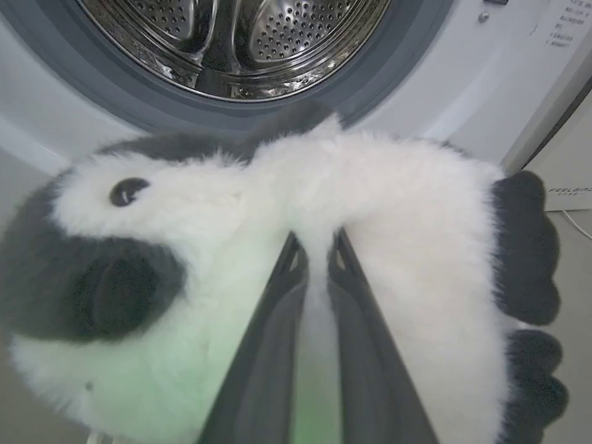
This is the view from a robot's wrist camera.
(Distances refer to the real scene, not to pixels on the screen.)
The segment joining the spot at [390, 96] and the spot at [54, 63] has a length of 28.4cm.
The picture puts the spot at [73, 65] at a depth of 24.5cm.
Measured from the camera, the spot at [405, 69] is 26.4cm away.
Measured from the camera, the spot at [390, 96] is 28.3cm away.
Relative to the camera, the spot at [502, 66] sits at a depth of 26.0cm.
Looking through the camera, the spot at [54, 63] is about 24.2cm away.
From the lens, the spot at [29, 39] is about 22.9cm away.
